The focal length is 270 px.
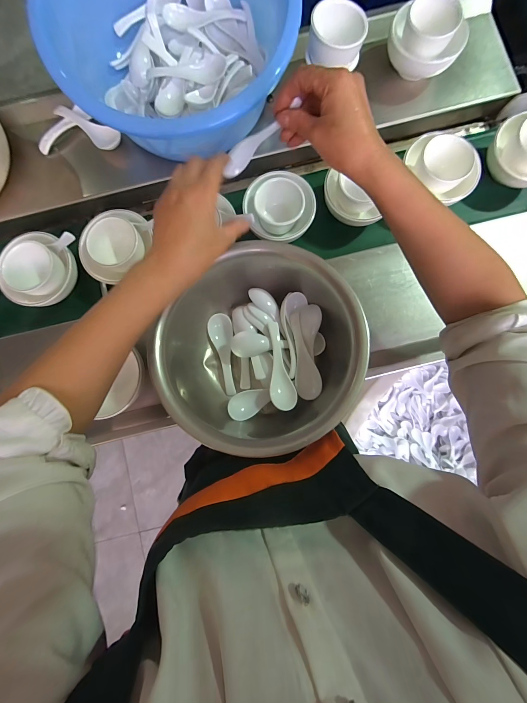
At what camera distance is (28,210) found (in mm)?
456

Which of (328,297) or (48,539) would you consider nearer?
(48,539)

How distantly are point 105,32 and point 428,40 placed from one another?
1.587ft

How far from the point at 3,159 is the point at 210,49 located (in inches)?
14.04

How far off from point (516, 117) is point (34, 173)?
2.504 ft

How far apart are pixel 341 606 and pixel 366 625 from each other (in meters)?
0.02

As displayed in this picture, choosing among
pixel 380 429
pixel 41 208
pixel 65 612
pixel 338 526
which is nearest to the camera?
pixel 65 612

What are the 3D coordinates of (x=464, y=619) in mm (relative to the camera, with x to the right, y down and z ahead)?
(104, 139, 141)

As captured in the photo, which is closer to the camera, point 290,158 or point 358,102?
point 358,102

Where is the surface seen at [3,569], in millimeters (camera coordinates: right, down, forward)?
(-156, 131, 164)

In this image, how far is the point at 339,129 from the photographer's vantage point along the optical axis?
10.29 inches

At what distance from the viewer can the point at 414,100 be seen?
1.530 feet

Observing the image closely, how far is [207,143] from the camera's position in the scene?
0.39 meters

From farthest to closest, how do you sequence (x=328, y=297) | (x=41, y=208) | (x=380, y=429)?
(x=380, y=429) → (x=41, y=208) → (x=328, y=297)

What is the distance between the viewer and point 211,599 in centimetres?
16.5

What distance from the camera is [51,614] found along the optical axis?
15.6 cm

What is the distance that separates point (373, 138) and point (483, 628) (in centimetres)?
36.4

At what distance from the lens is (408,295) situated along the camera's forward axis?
16.63 inches

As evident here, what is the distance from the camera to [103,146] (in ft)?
1.42

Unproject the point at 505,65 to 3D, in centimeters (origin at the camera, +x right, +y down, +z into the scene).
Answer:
(39.9, -47.1, 45.0)

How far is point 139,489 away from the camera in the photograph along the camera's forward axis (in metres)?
1.28

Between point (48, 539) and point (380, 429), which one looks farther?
point (380, 429)

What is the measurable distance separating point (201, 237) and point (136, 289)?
7.6 centimetres
